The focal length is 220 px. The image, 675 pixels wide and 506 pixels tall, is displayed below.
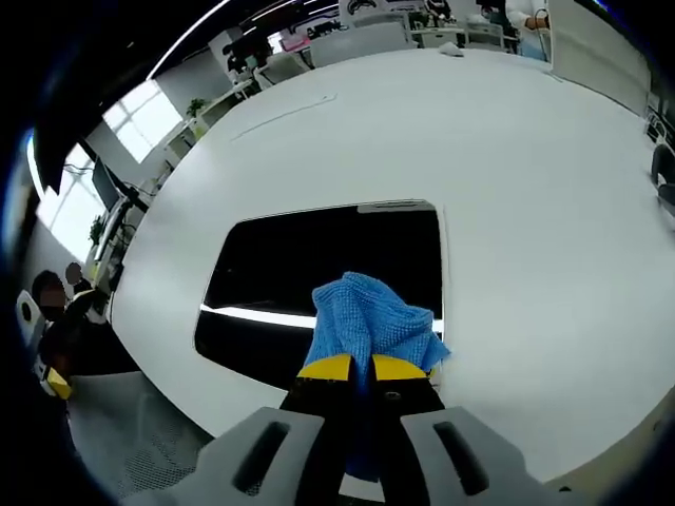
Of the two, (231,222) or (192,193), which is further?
(192,193)

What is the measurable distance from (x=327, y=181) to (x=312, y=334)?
16.4cm

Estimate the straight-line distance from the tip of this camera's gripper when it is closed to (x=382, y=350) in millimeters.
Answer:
21

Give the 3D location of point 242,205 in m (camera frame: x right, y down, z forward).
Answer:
(-0.147, -0.072, 0.274)

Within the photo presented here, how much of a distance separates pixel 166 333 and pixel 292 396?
0.270 meters

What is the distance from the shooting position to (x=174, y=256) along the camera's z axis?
0.284m

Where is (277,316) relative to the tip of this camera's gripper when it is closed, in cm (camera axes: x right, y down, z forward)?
(-6.8, -0.8, 3.8)

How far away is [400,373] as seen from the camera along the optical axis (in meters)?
0.084

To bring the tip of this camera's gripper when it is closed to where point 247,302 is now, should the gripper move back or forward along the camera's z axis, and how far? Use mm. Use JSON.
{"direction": "forward", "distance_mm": 55}

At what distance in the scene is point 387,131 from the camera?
10.15 inches

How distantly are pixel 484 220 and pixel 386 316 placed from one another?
4.58 inches

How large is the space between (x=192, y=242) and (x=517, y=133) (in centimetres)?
49.0

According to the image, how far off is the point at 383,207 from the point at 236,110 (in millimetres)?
1065

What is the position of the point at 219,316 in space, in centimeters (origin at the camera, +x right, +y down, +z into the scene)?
(-12.6, 5.8, 18.5)

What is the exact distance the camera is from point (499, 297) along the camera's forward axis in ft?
0.410

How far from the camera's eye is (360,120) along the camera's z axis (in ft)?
0.970

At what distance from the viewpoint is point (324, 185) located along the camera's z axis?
23.5 cm

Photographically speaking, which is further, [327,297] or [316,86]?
[316,86]

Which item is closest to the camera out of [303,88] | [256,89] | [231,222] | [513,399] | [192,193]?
[513,399]

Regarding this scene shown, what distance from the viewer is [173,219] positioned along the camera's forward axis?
14.39 inches

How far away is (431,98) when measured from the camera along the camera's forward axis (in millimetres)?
285

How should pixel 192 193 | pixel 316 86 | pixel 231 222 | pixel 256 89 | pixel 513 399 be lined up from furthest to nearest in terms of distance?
1. pixel 256 89
2. pixel 316 86
3. pixel 192 193
4. pixel 231 222
5. pixel 513 399

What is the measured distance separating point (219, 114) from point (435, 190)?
13.291 feet

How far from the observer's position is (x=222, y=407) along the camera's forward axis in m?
0.142

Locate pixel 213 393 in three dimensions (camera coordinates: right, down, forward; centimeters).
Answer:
(-12.8, 12.9, 15.0)

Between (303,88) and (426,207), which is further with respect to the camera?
(303,88)

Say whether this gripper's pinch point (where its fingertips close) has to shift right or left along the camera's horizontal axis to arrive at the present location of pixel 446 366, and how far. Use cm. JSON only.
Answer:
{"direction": "right", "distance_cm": 4.9}
